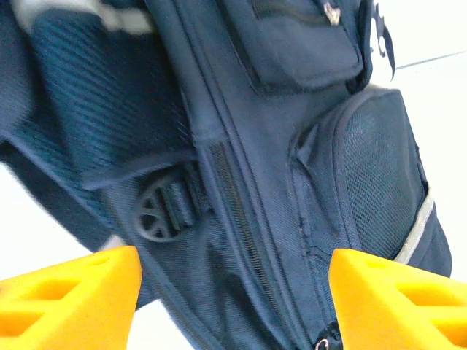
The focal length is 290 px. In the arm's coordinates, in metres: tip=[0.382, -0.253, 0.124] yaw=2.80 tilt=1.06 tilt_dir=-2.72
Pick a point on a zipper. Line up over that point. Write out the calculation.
Zipper: pixel (314, 18)
Going straight down, the gripper lands at: (134, 246)
Offset right in the picture ≈ 0.078 m
Offset up in the picture ≈ 0.135 m
Picture right, in the arm's axes = (cos(yaw), sin(yaw)) = (cos(2.80), sin(2.80)) = (-0.942, 0.335)
Picture up, in the arm's axes = (-sin(yaw), cos(yaw)) = (-0.335, -0.942)
Move = offset right × picture right + offset up × picture up = 0.078 × (-0.942, 0.335) + 0.135 × (-0.335, -0.942) = (-0.119, -0.101) m
Goal = tip + move = (0.382, -0.253) + (-0.119, -0.101) = (0.263, -0.354) m
Distance to move = √((-0.119)² + (-0.101)²) = 0.156 m
Already lined up (within 0.02 m)? 0.156 ≥ 0.02, so no
